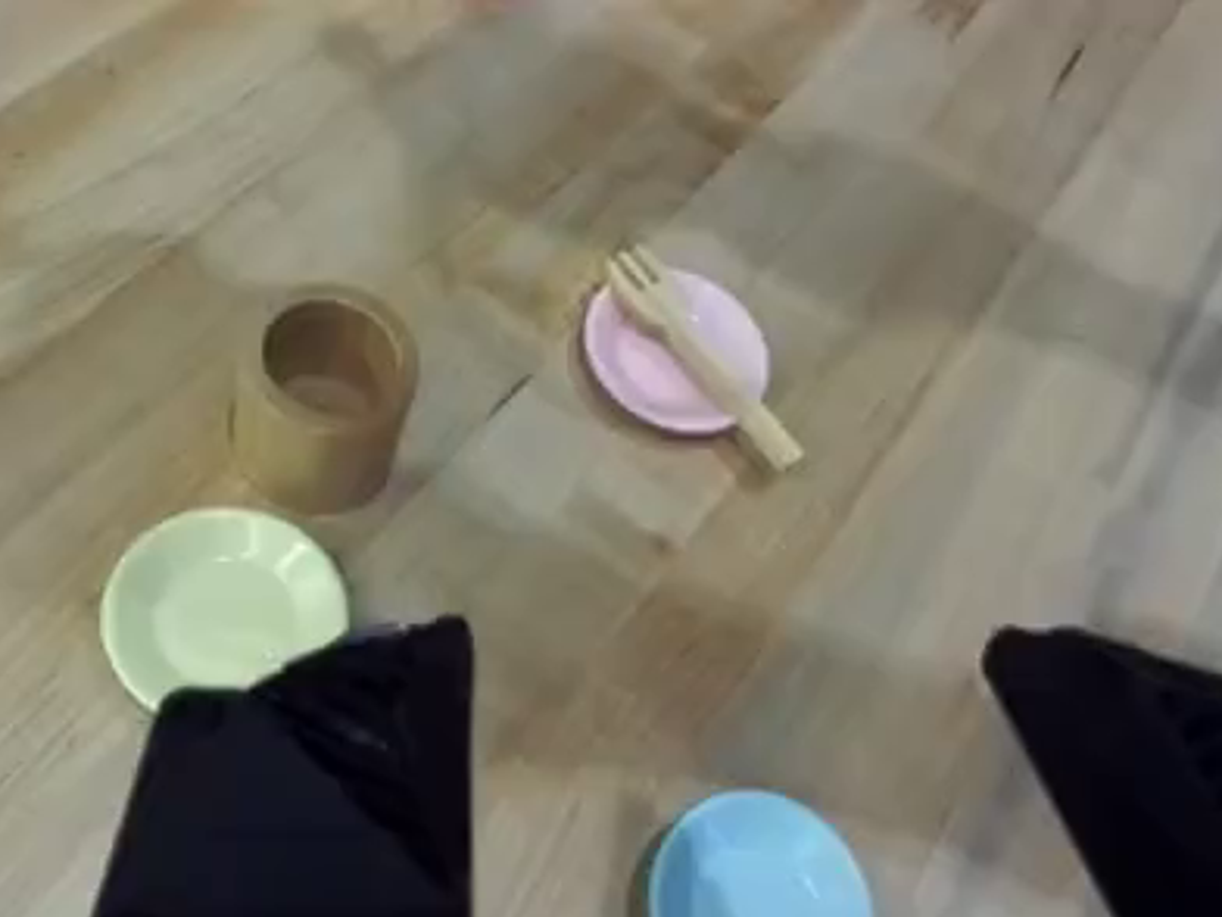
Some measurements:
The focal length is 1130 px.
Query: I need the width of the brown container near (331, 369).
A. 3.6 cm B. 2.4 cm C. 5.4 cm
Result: C
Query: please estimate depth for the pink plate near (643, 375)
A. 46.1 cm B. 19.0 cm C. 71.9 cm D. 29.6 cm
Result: A
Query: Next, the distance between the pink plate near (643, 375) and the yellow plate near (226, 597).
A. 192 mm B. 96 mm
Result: A
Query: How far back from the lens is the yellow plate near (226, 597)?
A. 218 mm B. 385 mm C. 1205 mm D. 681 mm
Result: B
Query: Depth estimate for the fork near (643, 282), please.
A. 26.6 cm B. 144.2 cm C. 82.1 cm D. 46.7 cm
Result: D
